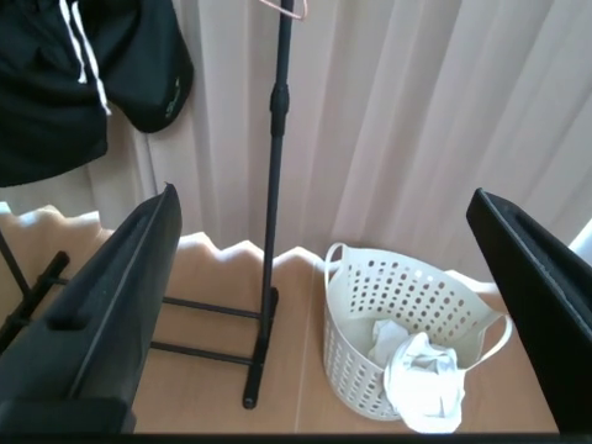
* **depth separation the point at (408,162) to the point at (316,290):** 25.2 cm
* **farther target (the point at (178,390), the point at (455,385)):** the point at (178,390)
* **the point at (373,52) depth value:** 101.1 cm
* **more remote of the point at (366,180) and the point at (571,85):** the point at (366,180)
